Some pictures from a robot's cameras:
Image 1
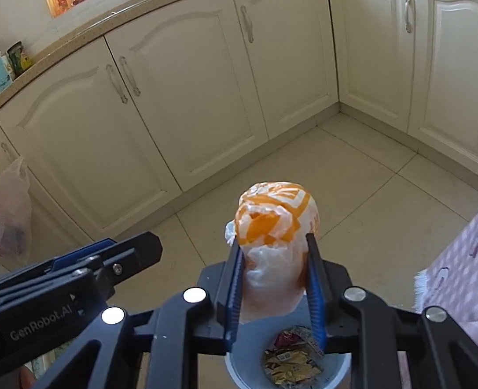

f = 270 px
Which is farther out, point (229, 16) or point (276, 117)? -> Point (276, 117)
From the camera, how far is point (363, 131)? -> About 1141 millimeters
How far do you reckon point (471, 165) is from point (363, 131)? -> About 541 millimeters
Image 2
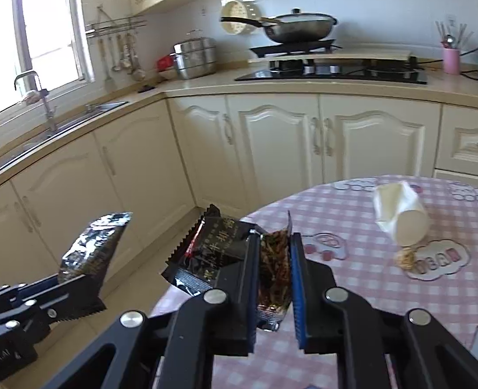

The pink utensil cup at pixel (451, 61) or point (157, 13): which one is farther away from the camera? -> Point (157, 13)
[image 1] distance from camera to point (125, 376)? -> About 55 millimeters
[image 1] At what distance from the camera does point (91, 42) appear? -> About 597 millimeters
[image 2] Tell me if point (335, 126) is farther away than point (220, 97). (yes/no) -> No
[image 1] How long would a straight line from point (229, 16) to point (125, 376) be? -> About 928 millimeters
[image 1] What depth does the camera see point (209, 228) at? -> About 1020 millimeters
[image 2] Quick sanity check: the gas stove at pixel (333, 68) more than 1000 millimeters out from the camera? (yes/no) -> No
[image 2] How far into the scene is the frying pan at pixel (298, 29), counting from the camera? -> About 939 millimeters
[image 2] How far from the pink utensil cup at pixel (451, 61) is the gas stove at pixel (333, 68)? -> About 548 millimeters
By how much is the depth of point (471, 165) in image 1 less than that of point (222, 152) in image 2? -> 543 millimeters
